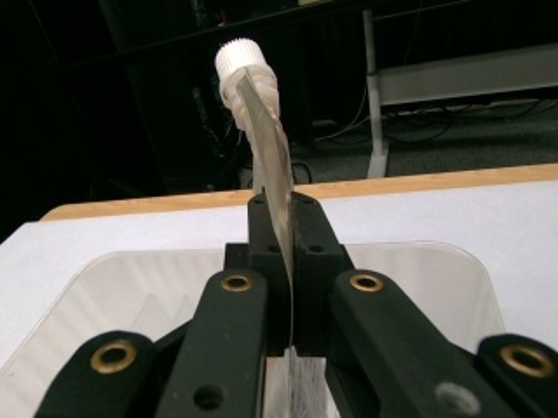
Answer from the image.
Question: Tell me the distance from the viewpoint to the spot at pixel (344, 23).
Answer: In camera coordinates, the spot at pixel (344, 23) has a depth of 166.6 cm.

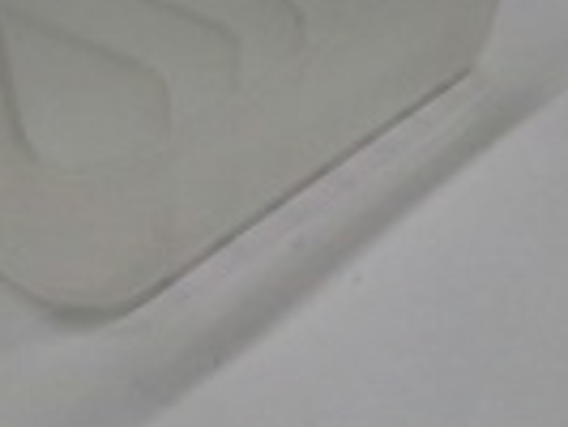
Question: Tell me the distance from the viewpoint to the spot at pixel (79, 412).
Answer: In camera coordinates, the spot at pixel (79, 412) has a depth of 21.3 cm.

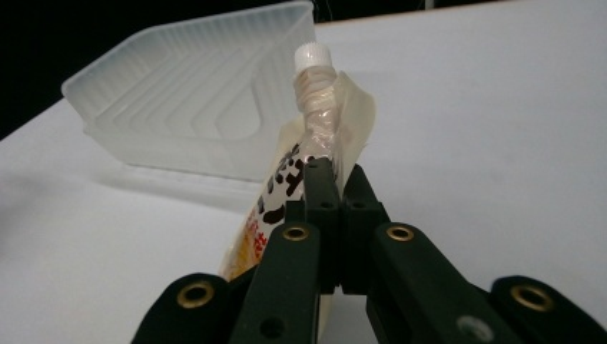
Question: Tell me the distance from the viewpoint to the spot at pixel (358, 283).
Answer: In camera coordinates, the spot at pixel (358, 283) has a depth of 8.2 cm.

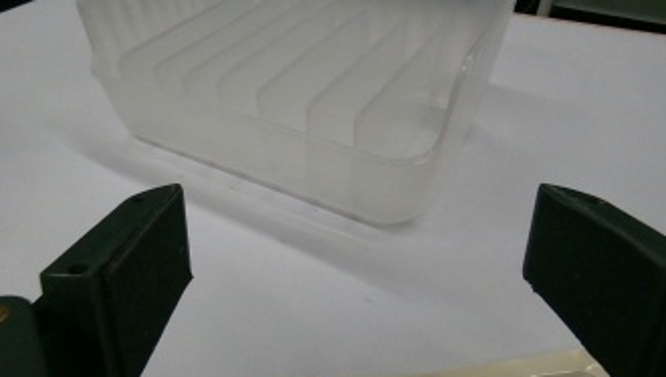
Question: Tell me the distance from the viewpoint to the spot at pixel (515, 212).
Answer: In camera coordinates, the spot at pixel (515, 212) has a depth of 23.5 cm.

